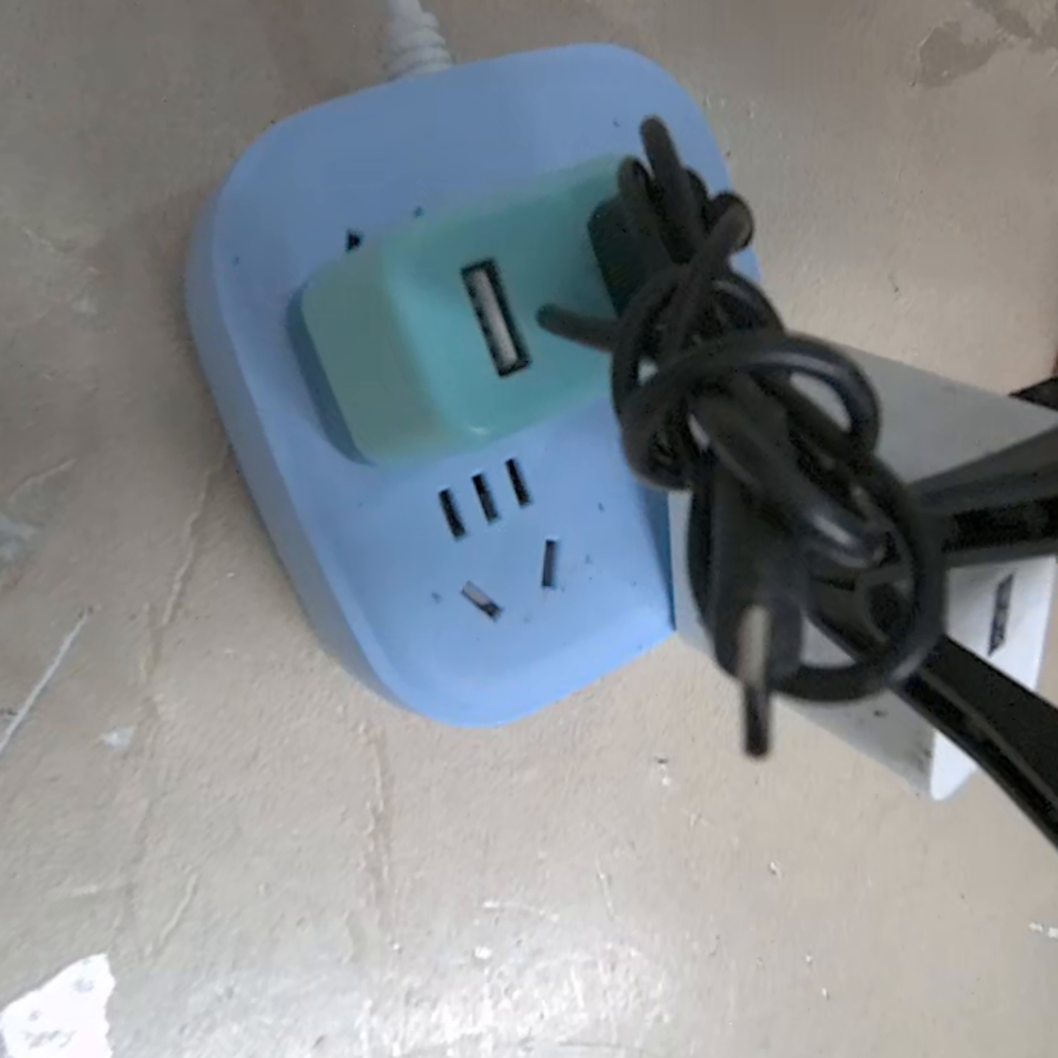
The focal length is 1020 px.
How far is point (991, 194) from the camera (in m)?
0.268
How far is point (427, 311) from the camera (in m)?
0.133
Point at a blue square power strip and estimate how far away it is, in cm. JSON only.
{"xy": [477, 571], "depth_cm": 17.2}
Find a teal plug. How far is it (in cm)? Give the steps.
Location: (437, 355)
Edges: (320, 374), (604, 279)
Span in the image = sqrt((604 - 320)^2 + (374 - 279)^2) = 299 px
True span: about 4.2 cm
Depth = focal length * true span / span in the image = 1020 * 4.2 / 299 = 14.3 cm
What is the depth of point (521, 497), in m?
0.175
